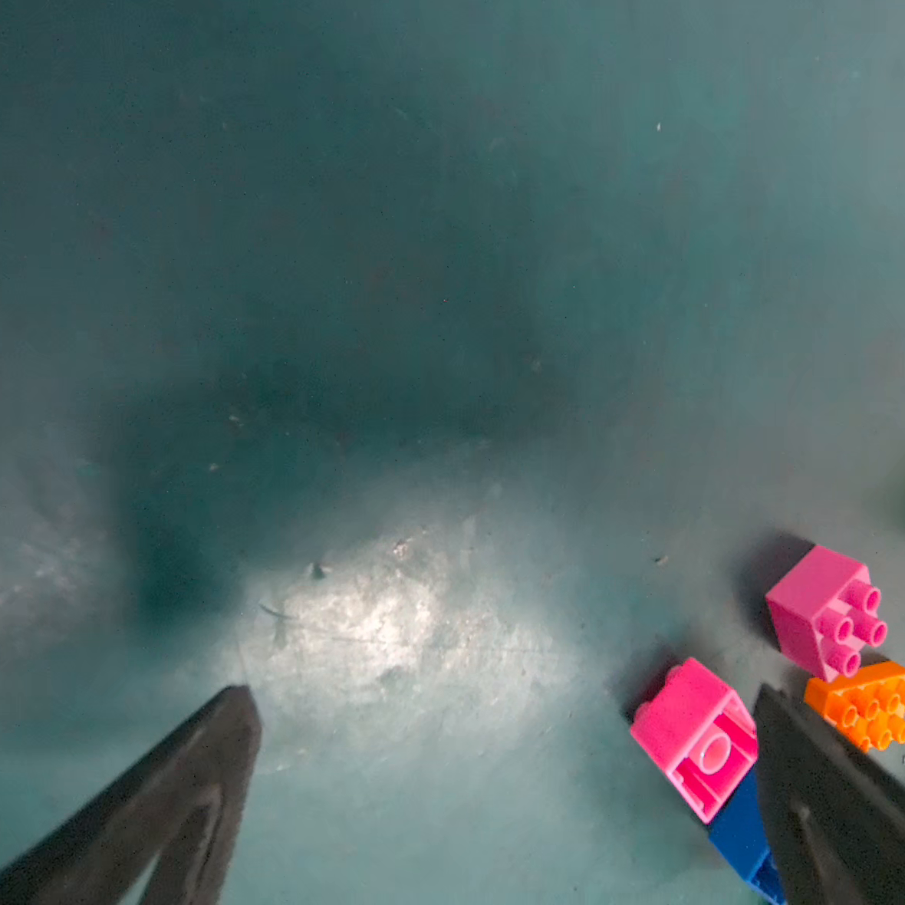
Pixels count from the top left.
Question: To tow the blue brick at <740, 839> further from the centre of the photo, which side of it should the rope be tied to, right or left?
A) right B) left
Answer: A

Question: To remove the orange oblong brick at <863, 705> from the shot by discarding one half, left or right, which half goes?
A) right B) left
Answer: A

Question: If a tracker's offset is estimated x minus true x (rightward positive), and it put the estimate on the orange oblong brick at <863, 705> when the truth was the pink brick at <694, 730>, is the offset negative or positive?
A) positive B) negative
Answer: A

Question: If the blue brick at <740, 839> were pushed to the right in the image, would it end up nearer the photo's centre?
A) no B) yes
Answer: A

